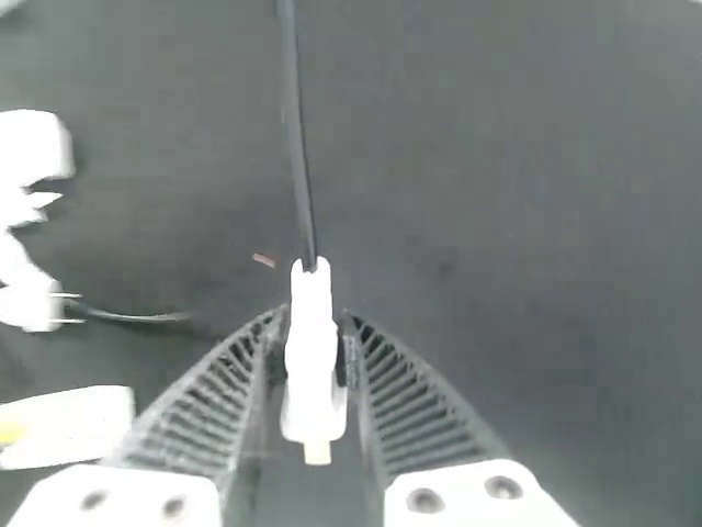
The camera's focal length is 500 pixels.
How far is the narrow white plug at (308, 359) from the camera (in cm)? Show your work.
True size ≈ 1.3 cm
Edge pixels: (284, 358), (338, 362)
Size in pixels = √((338 - 284)² + (362 - 358)²) = 54 px
Depth = focal length · true size / size in pixels = 500 · 1.3 / 54 = 12.0 cm
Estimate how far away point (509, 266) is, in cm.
27.3
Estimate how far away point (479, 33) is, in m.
0.314
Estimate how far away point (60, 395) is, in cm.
23.1
